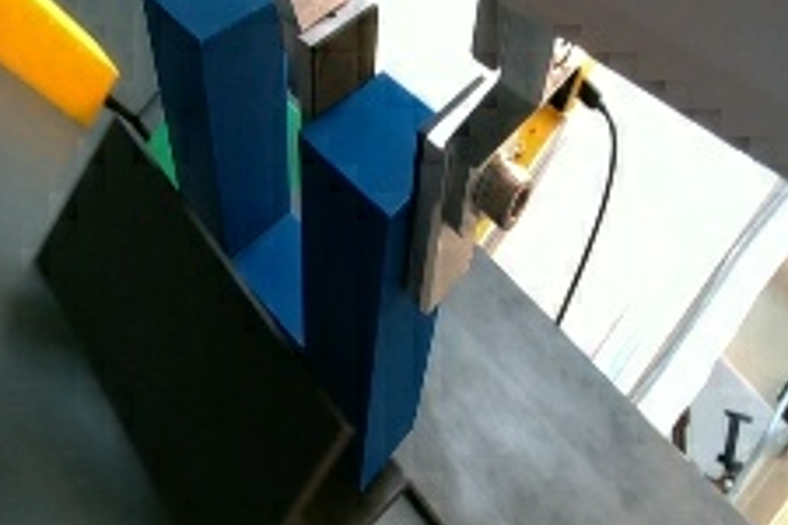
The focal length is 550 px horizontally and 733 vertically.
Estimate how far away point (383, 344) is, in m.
0.145
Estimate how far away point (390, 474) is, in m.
0.210
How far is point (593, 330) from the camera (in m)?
0.528
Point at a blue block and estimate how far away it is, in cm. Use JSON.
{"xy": [215, 36], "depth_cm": 14.9}
